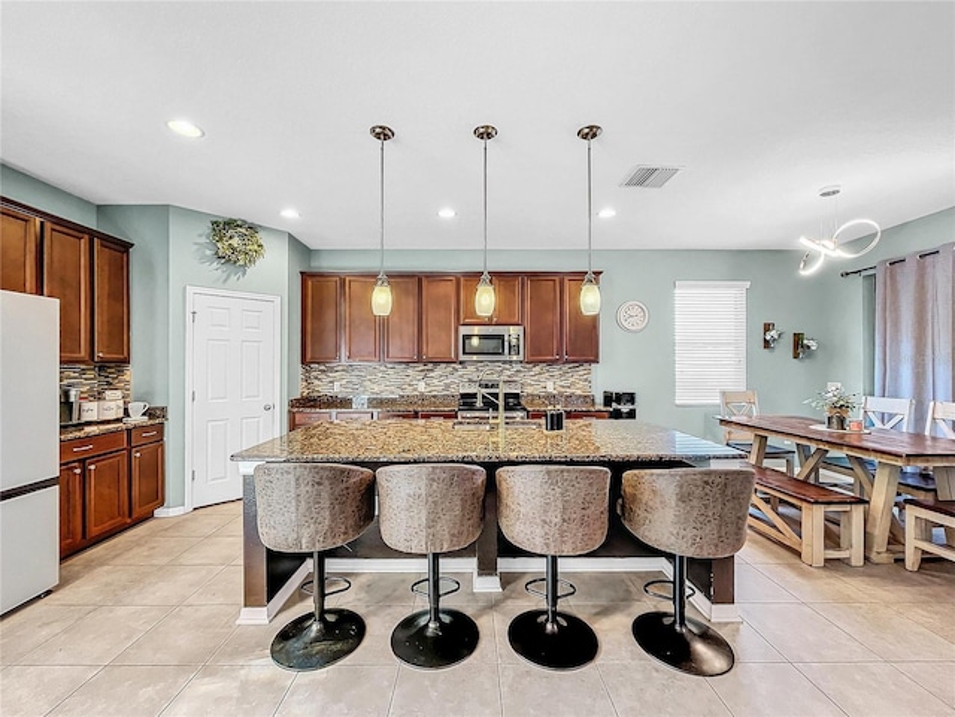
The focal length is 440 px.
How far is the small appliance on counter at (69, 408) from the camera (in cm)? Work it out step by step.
Endpoints: (69, 385), (68, 424)
Real size ≈ 30.0 cm
Size in the image = √((69 − 68)² + (424 − 385)²) = 39 px
Distance from the camera = focal length × real size / size in the image = 440 × 30.0 / 39 = 338.5 cm
